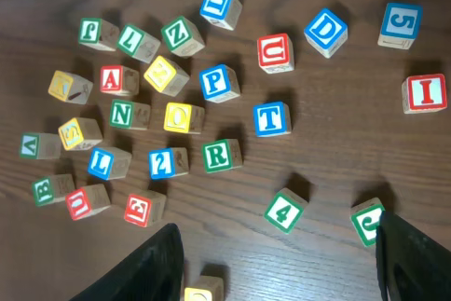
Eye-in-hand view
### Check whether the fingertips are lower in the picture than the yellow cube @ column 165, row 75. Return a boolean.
true

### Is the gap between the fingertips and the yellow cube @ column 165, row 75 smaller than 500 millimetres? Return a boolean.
true

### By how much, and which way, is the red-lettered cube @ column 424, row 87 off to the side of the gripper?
right: 130 millimetres

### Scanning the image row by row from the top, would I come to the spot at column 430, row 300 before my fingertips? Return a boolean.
false

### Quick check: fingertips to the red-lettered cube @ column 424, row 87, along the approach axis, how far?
180 millimetres

